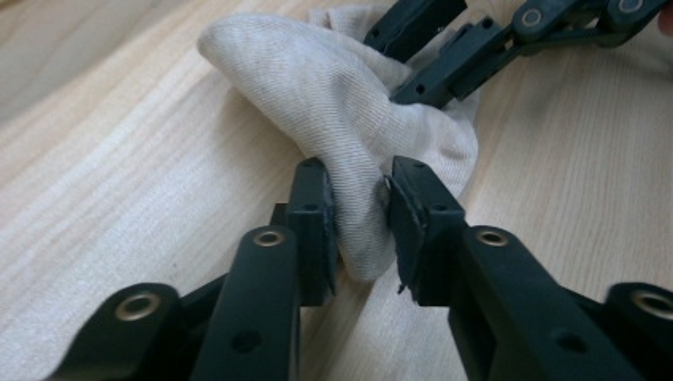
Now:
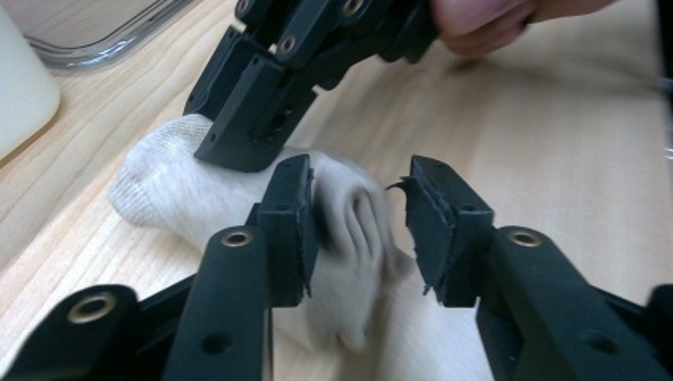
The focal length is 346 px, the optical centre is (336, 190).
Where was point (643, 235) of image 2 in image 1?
[648, 169]
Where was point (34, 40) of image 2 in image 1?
out of view
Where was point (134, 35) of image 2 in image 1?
out of view
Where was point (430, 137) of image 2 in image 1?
hidden
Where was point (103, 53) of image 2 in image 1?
out of view
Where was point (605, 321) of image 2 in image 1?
on the gripper
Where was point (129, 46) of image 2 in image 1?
out of view
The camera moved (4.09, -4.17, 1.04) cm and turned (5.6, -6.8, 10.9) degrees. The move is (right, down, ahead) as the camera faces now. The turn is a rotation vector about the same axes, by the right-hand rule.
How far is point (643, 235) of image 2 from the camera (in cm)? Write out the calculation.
Same point in image 1: (648, 169)
Lens distortion: small
Corrected for the turn = (648, 169) rotated by (-5.6, 6.8, -10.9) degrees = (720, 133)
Parallax in y = 133 - 235 = -102 px
Pixels from centre = 133 - 190 = -57 px
Depth = (focal length * move down - pixels from centre * move ahead) / parallax = (346 * (-4.17) - (-57) * 1.04) / (-102) = (-1442.82 - (-59.28)) / (-102) = -1383.54 / (-102) = 13.6 cm
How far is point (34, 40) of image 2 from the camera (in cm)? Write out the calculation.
Same point in image 1: out of view, so can't triangulate
Depth by eye: about 19.4 cm
